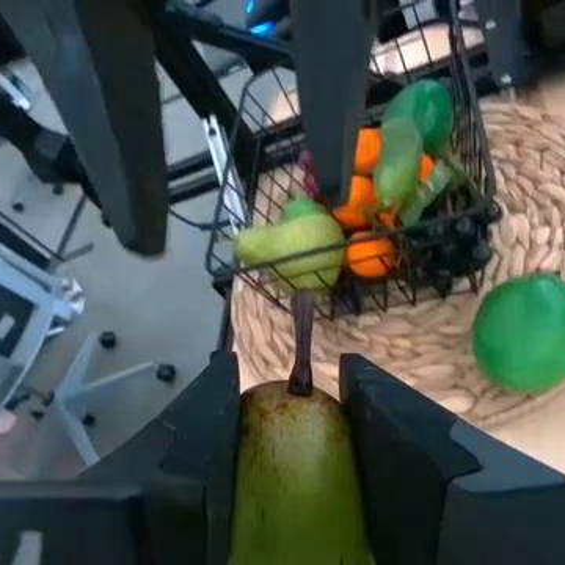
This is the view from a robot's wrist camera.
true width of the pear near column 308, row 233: 2.1 in
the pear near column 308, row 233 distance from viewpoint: 16.2 in
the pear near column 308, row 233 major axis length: 3.4 in
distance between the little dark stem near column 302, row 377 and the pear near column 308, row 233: 12.5 in
